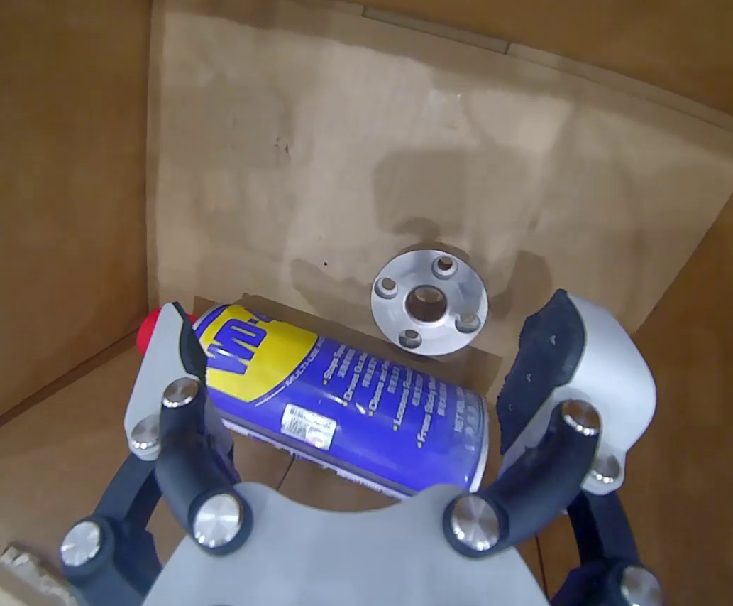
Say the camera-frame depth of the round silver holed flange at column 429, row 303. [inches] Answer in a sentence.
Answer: In camera coordinates, the round silver holed flange at column 429, row 303 has a depth of 6.8 in.
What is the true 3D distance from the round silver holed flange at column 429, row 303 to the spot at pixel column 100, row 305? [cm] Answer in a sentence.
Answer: A string stretched from the round silver holed flange at column 429, row 303 to the spot at pixel column 100, row 305 would measure 20.0 cm.
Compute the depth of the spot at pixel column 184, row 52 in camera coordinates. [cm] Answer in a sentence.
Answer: Measured from the camera, the spot at pixel column 184, row 52 is 16.1 cm away.
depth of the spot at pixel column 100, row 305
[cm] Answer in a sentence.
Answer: In this image, the depth of the spot at pixel column 100, row 305 is roughly 20.4 cm.
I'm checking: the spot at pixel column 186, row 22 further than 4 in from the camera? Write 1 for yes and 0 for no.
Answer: 1
